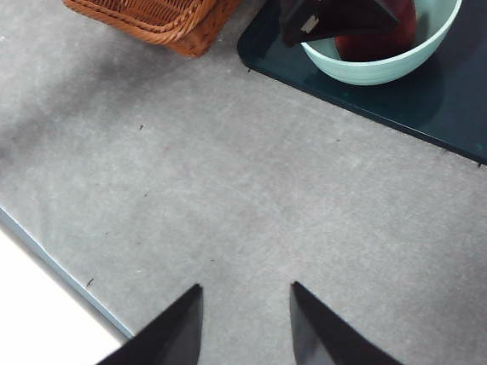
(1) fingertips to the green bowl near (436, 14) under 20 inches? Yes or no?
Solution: Yes
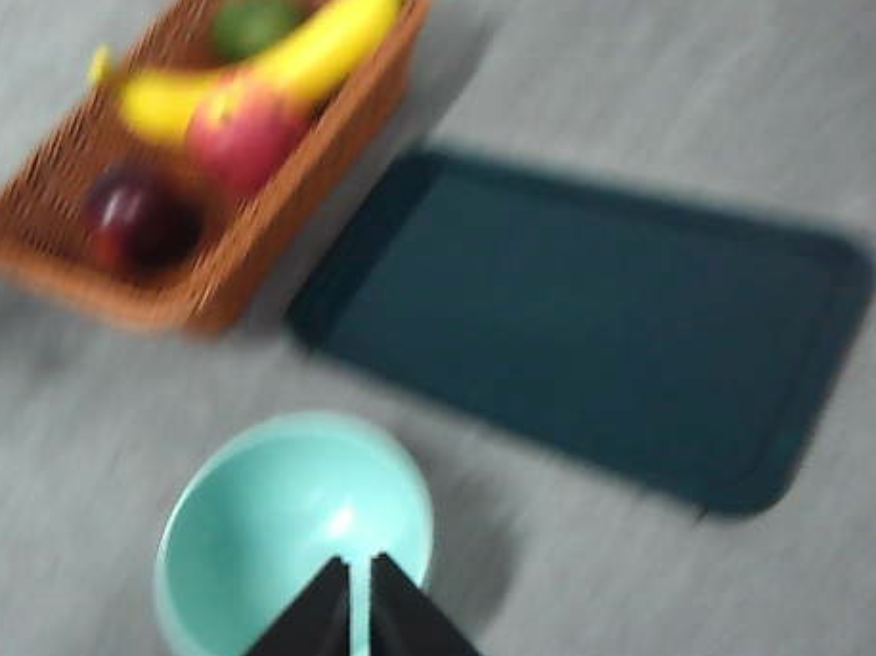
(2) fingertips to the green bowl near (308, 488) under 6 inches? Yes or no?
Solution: No
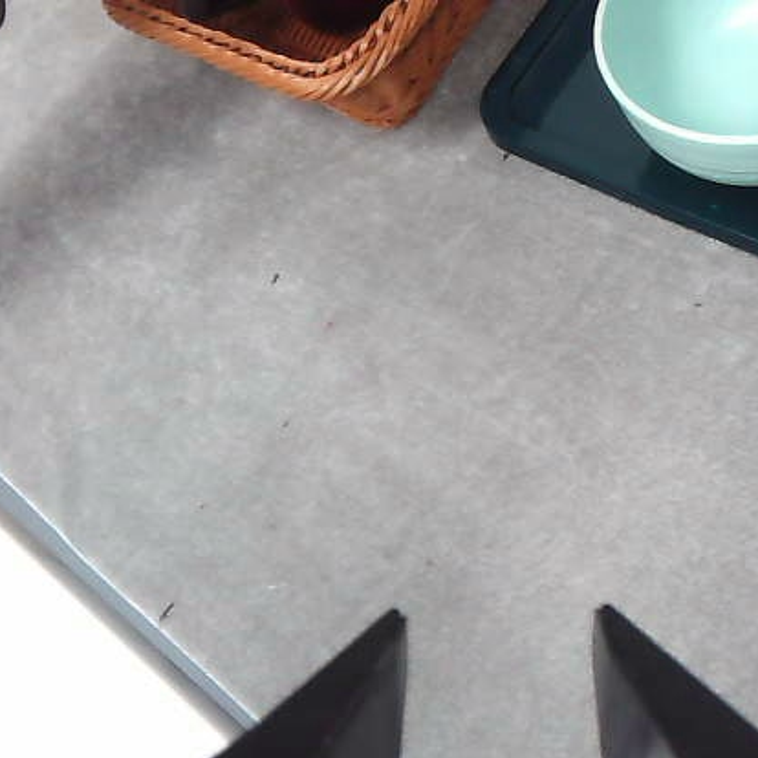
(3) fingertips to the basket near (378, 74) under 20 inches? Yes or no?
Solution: Yes
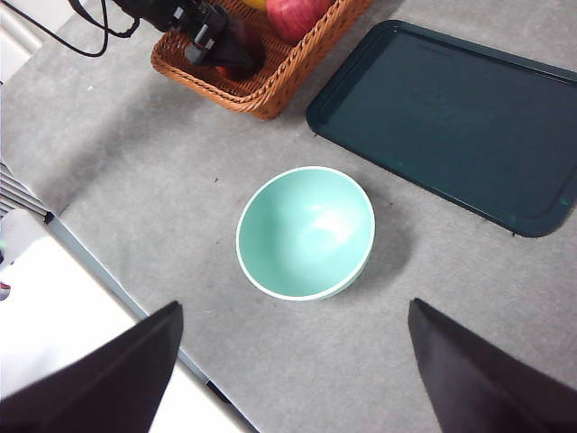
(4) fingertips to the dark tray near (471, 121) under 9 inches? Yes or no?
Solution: No
